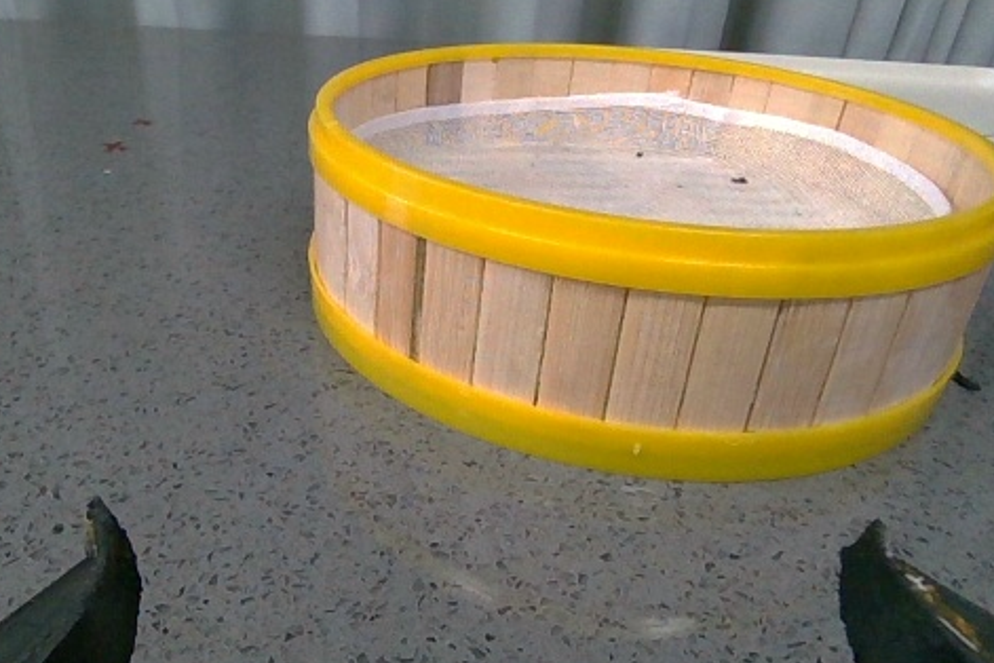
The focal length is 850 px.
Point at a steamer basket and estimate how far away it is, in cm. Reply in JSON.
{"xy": [640, 345], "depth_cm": 20.3}
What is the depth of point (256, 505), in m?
0.207
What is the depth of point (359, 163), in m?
0.228
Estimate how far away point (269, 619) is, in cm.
17.6
